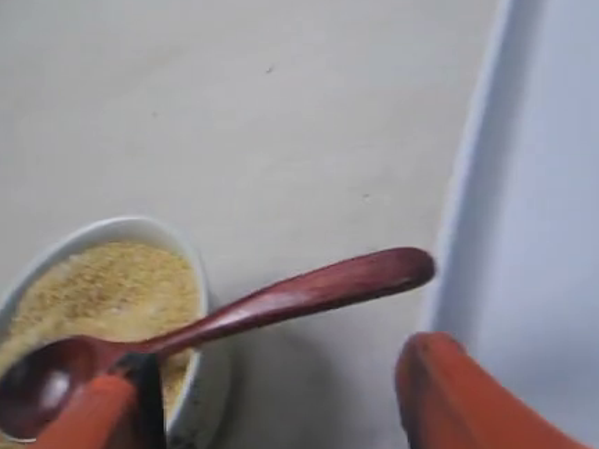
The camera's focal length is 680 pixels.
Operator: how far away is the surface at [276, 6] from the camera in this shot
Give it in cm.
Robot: approximately 42.6 cm
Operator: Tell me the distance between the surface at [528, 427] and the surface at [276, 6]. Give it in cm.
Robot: approximately 37.8 cm
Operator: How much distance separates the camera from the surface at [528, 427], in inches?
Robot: approximately 3.5 in
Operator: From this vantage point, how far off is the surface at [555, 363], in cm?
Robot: approximately 22.2 cm
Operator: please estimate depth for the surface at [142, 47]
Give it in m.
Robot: approximately 0.482 m
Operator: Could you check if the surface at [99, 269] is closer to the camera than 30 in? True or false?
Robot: true
